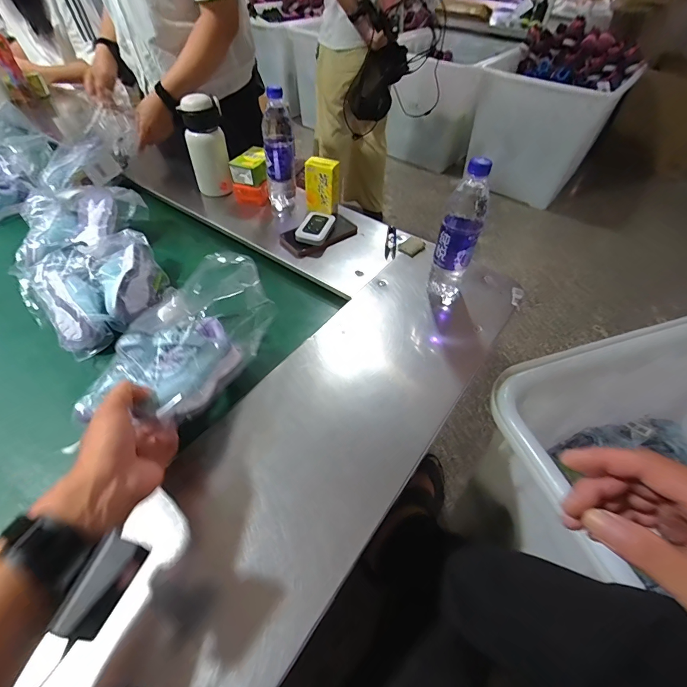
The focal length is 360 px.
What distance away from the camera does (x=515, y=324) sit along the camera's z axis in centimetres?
165.8

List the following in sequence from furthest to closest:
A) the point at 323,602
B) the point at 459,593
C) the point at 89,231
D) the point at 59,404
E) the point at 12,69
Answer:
the point at 12,69 → the point at 89,231 → the point at 59,404 → the point at 459,593 → the point at 323,602

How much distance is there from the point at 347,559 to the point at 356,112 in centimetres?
168.2

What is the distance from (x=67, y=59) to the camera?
1.364 metres

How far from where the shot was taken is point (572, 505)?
10.19 inches

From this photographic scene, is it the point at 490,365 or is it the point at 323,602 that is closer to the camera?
the point at 323,602

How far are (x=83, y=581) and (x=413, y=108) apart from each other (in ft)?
9.189

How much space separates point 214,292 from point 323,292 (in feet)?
0.689

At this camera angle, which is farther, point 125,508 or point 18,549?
point 125,508

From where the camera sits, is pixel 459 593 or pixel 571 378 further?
pixel 571 378

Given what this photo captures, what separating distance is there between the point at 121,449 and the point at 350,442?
265 millimetres

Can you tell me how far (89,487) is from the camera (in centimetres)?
29.2

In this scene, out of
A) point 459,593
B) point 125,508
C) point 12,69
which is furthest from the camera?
point 12,69

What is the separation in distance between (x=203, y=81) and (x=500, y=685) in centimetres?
120.0

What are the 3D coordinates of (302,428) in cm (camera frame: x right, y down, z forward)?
(-5.5, 11.3, 48.2)

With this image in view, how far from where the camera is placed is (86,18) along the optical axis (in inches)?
49.97

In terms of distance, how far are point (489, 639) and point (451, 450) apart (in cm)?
83.0

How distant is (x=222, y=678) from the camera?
12.51 inches

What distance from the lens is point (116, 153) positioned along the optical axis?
906 millimetres

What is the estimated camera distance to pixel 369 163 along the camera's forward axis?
6.016 feet

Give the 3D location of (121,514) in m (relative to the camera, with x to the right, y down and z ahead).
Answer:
(-0.184, 0.142, 0.301)

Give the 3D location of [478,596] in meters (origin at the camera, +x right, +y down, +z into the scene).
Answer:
(0.166, 0.311, 0.446)

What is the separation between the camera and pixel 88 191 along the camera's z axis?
0.704 metres
